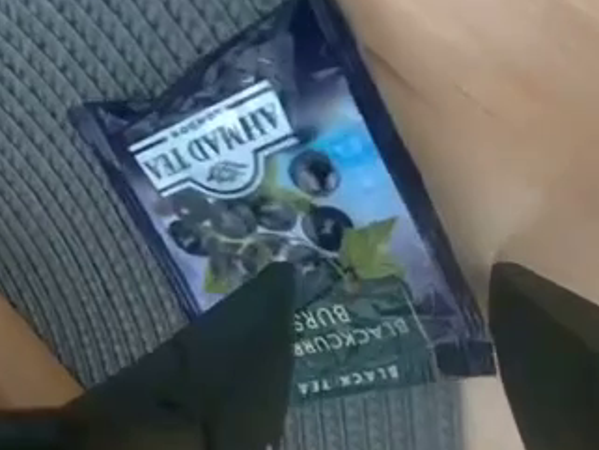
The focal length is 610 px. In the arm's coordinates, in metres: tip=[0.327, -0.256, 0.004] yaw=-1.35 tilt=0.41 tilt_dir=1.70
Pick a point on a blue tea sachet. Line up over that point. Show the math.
Blue tea sachet: at (277, 200)
Going straight down, the gripper lands at: (399, 287)
Offset right in the image ≈ -0.022 m
Offset up in the image ≈ 0.014 m
Image right, in the arm's axes = (cos(yaw), sin(yaw)) = (cos(-1.35), sin(-1.35)) = (0.219, -0.976)
Image up, in the arm's axes = (-sin(yaw), cos(yaw)) = (0.976, 0.219)
Move = offset right × image right + offset up × image up = -0.022 × (0.219, -0.976) + 0.014 × (0.976, 0.219) = (0.009, 0.025) m
New position = tip + move = (0.327, -0.256) + (0.009, 0.025) = (0.336, -0.231) m
Length of the move = √(0.009² + 0.025²) = 0.027 m
Lined up to begin with (within 0.02 m)? 0.027 ≥ 0.02, so no
